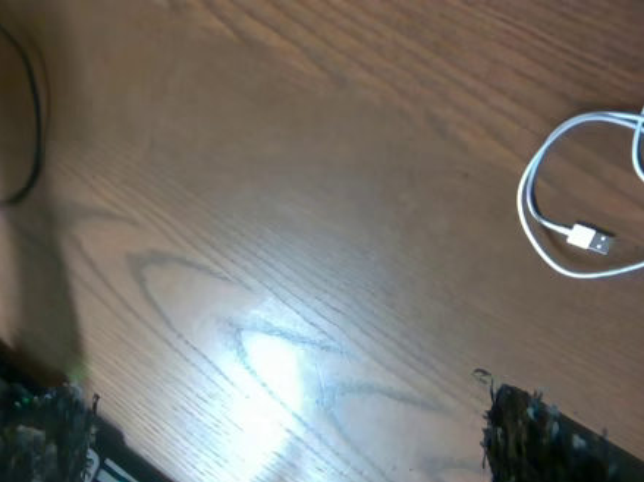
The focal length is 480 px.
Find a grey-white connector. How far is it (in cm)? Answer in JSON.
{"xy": [588, 239], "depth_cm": 32.5}
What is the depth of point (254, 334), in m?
0.41
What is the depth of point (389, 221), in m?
0.37
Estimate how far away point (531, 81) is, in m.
0.33
